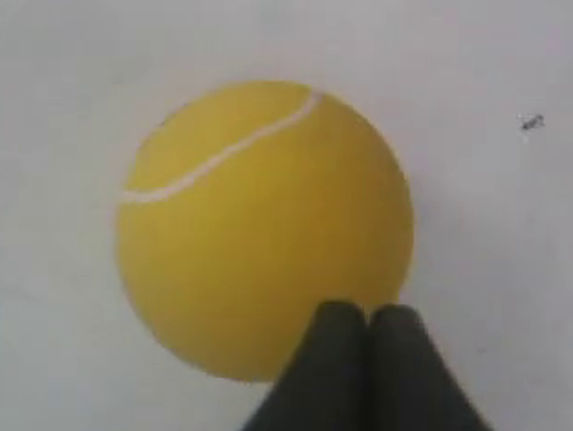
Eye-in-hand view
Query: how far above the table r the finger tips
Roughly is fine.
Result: approx. 100 mm
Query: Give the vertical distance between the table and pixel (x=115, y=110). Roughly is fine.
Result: approx. 0 mm
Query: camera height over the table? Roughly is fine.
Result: approx. 207 mm
